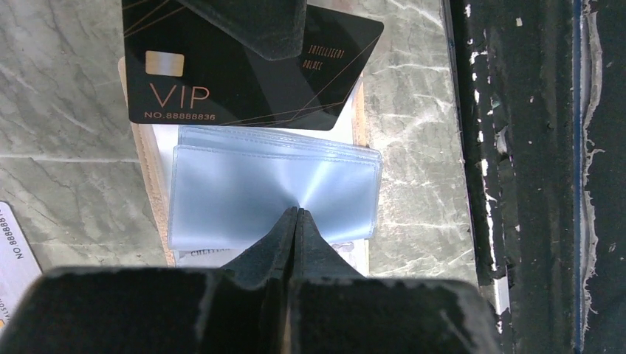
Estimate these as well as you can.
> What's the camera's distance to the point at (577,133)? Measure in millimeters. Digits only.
184
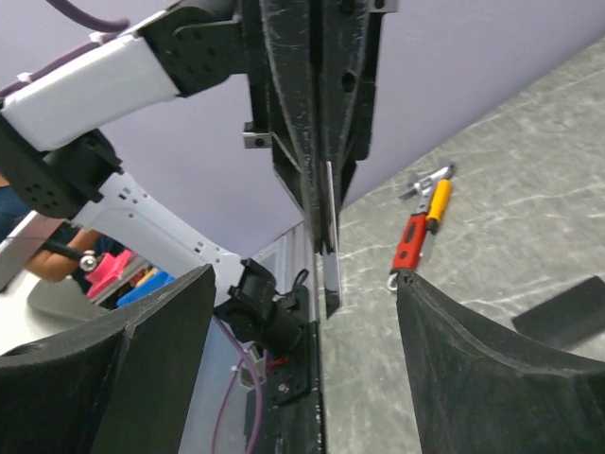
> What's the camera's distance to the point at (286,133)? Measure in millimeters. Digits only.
227
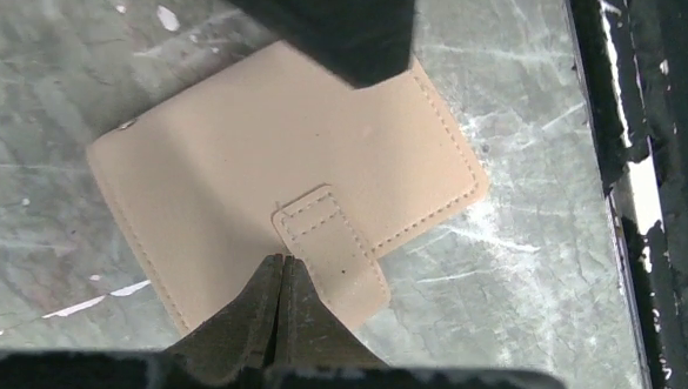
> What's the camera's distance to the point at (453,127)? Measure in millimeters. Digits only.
157
